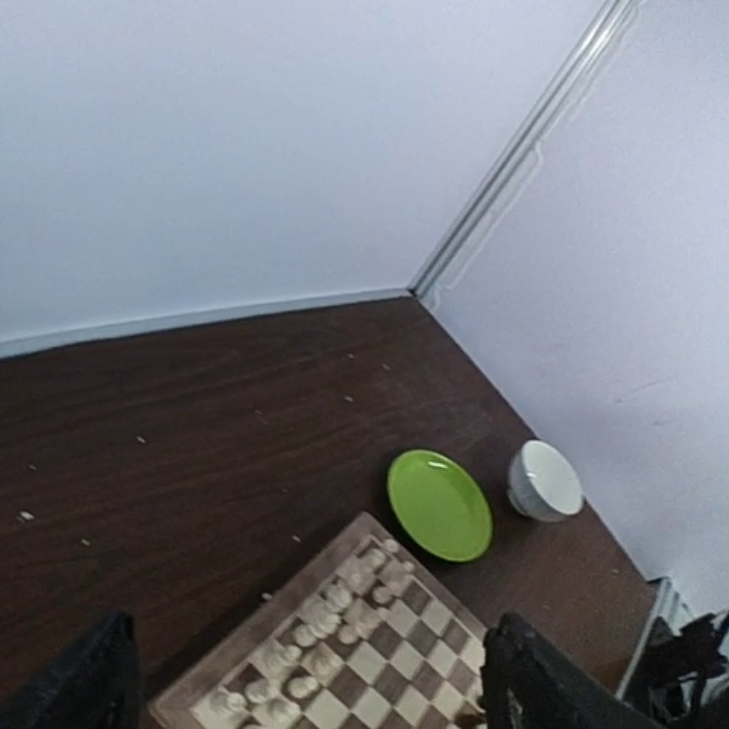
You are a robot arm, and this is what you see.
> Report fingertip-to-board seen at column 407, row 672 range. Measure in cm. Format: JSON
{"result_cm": 38.1}
